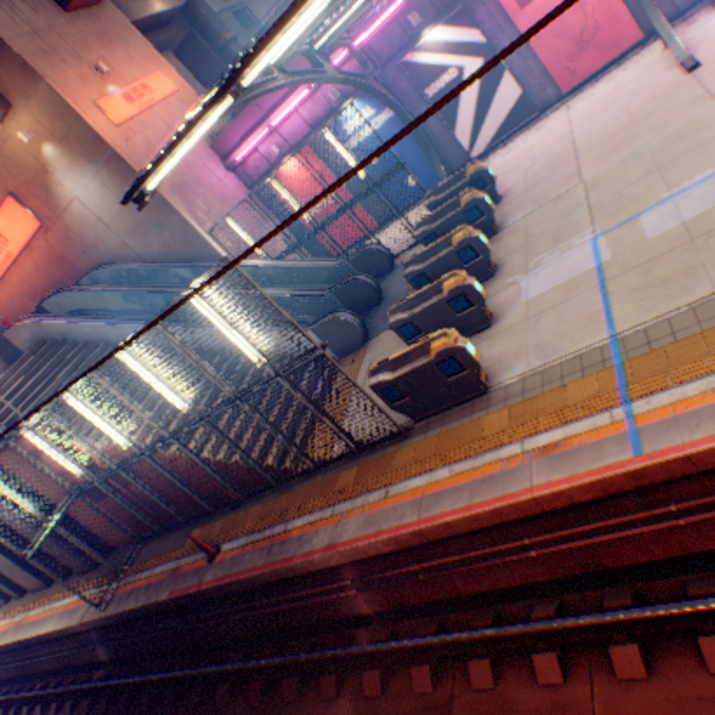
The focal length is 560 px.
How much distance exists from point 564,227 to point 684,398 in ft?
20.0

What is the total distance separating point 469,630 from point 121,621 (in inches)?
433

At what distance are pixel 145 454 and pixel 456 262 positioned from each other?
8962 mm

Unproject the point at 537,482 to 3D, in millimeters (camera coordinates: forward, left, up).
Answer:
(8117, -2490, -1680)

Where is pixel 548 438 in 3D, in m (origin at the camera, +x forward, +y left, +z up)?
(8.52, -2.79, -1.14)

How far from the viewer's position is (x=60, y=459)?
14702 millimetres

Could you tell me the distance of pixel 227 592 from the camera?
489 inches

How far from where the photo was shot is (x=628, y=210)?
36.5 feet

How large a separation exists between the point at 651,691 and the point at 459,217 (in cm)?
1081

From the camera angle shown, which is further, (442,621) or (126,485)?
(126,485)

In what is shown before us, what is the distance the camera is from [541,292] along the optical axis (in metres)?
11.3

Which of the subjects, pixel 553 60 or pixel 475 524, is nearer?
pixel 475 524

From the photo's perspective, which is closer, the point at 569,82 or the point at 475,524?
the point at 475,524

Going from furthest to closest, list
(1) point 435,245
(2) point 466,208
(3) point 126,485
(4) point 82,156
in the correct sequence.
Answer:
(4) point 82,156, (3) point 126,485, (2) point 466,208, (1) point 435,245

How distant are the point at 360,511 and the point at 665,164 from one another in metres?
9.19

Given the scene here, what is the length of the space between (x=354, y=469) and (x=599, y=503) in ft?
16.3

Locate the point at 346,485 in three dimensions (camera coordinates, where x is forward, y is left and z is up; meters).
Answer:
(11.40, 0.26, -2.47)

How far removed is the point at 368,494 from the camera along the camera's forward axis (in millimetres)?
10679

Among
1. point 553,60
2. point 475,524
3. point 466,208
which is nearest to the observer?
point 475,524

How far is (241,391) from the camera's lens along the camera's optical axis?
11.4 metres

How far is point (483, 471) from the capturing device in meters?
9.00

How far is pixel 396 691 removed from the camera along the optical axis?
8.99m

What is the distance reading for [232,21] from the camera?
40.6 m
